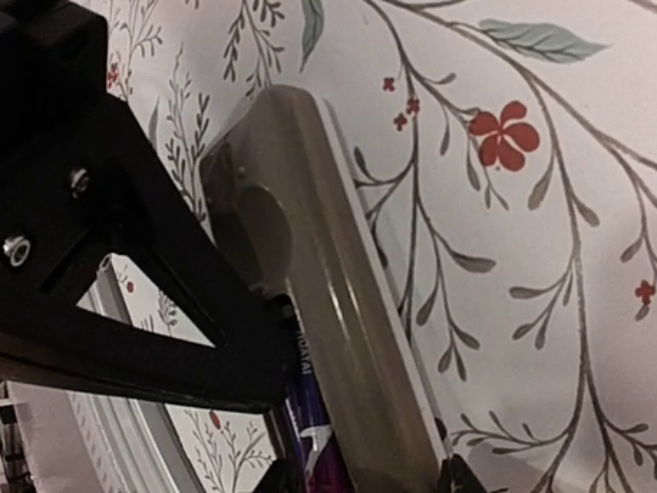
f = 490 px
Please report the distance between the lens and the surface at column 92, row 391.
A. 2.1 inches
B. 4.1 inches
B

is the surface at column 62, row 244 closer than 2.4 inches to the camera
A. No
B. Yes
A

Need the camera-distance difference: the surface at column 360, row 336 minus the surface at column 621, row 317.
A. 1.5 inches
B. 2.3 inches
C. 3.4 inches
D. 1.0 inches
D

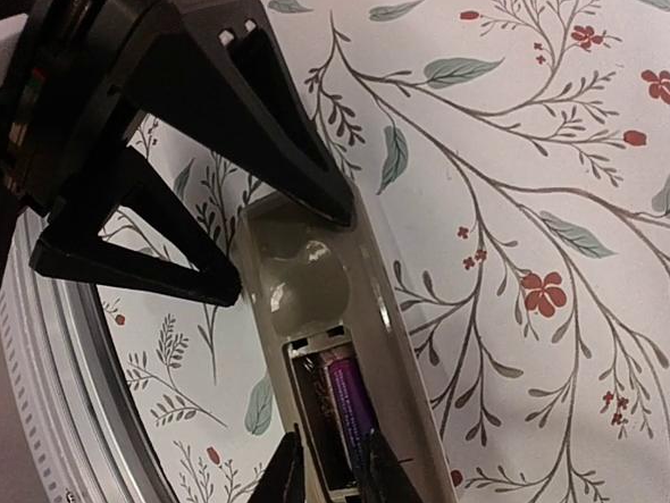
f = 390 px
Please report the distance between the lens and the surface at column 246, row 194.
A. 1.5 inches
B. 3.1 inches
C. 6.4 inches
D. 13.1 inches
C

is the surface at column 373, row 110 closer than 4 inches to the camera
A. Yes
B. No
B

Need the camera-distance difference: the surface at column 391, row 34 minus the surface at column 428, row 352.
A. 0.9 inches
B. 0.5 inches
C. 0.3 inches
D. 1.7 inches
A

